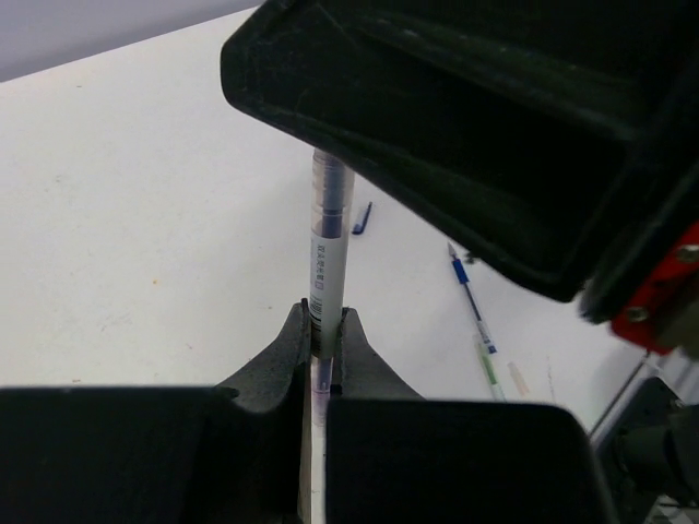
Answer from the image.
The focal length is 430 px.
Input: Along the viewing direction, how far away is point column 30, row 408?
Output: approx. 3.4 centimetres
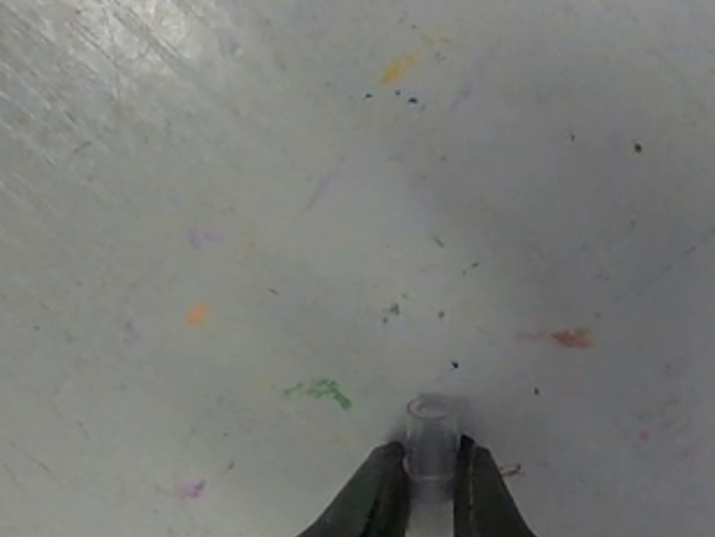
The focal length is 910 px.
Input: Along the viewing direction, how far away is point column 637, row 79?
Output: approx. 12.2 centimetres
